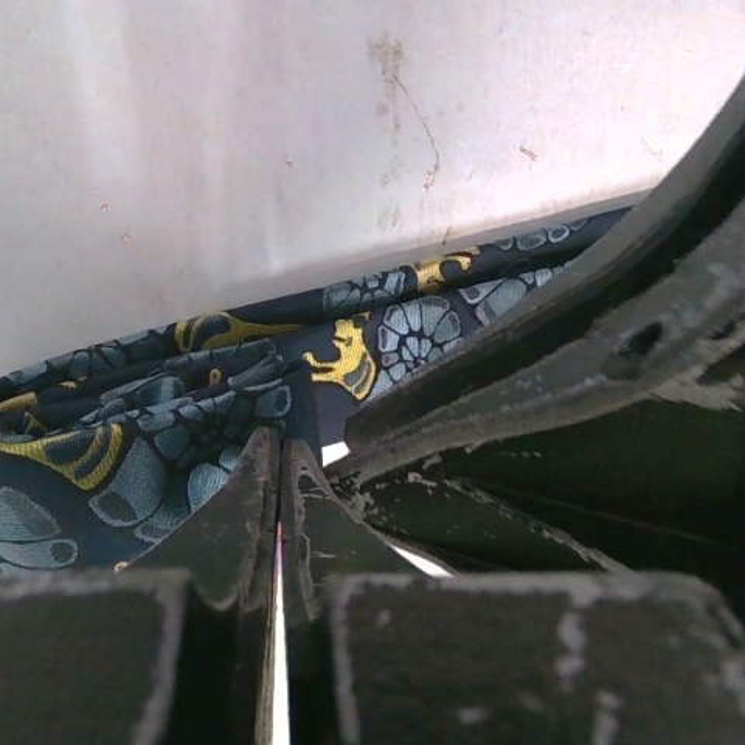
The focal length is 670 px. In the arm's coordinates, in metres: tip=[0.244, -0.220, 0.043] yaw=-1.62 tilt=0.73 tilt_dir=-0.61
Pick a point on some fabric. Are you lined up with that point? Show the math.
Fabric: pixel (100, 438)
Going straight down, the gripper lands at: (221, 404)
Offset right in the picture ≈ -0.040 m
Offset up in the picture ≈ 0.010 m (as if seen from straight overhead; perspective puts the point's pixel below the landing spot)
Picture right, in the arm's axes = (cos(yaw), sin(yaw)) = (cos(-1.62), sin(-1.62)) = (-0.049, -0.999)
Picture up, in the arm's axes = (-sin(yaw), cos(yaw)) = (0.999, -0.049)
Move = offset right × picture right + offset up × picture up = -0.040 × (-0.049, -0.999) + 0.010 × (0.999, -0.049) = (0.012, 0.039) m
Goal = tip + move = (0.244, -0.220) + (0.012, 0.039) = (0.256, -0.181) m
Length of the move = √(0.012² + 0.039²) = 0.041 m
Lined up (within 0.02 m)? 0.041 ≥ 0.02, so no
